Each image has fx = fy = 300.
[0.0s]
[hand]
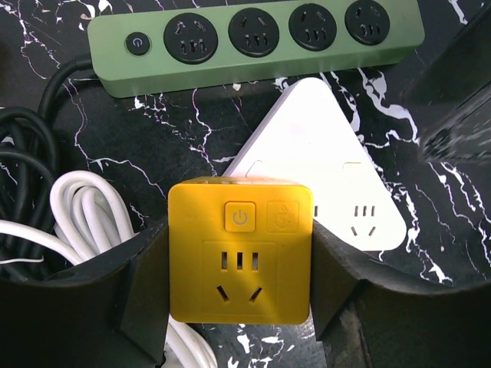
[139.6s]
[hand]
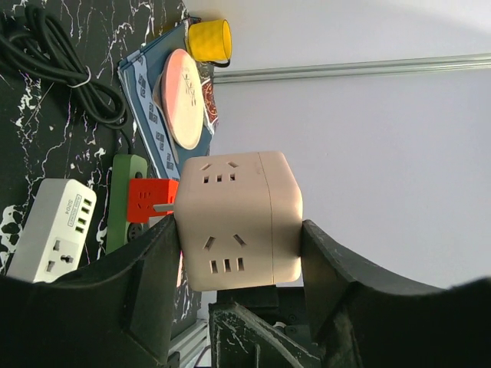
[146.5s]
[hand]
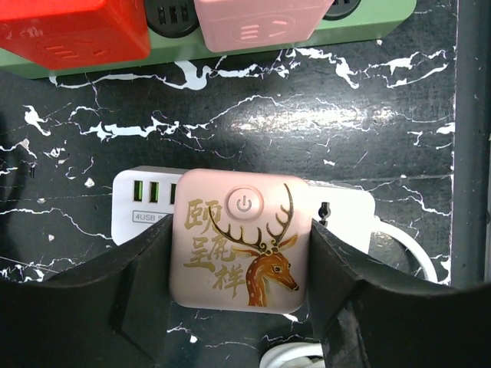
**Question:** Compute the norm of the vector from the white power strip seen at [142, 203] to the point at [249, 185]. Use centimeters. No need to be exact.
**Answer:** 8 cm

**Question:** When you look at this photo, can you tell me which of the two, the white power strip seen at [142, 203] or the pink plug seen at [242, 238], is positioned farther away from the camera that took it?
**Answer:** The white power strip

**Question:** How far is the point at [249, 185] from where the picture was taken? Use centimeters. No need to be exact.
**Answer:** 12 cm

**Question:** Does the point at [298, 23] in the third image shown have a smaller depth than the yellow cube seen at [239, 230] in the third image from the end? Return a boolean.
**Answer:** False

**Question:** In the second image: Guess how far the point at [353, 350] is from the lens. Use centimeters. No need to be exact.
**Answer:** 7 cm

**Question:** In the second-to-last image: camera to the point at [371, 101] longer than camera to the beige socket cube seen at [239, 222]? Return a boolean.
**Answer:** True

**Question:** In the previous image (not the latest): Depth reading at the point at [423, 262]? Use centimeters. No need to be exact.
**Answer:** 76 cm

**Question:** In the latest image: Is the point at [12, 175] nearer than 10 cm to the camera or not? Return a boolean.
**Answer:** False

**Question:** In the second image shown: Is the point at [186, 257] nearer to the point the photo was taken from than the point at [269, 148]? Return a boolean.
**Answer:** True

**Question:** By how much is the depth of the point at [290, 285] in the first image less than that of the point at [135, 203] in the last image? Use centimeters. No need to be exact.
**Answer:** 6 cm

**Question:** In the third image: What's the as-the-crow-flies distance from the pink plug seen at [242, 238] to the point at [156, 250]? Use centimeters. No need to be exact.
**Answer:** 3 cm

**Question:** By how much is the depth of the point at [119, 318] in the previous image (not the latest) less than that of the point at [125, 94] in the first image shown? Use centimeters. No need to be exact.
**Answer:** 15 cm

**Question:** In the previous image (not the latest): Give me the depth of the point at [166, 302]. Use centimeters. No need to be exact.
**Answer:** 11 cm

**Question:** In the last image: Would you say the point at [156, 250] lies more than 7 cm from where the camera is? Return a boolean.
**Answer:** True

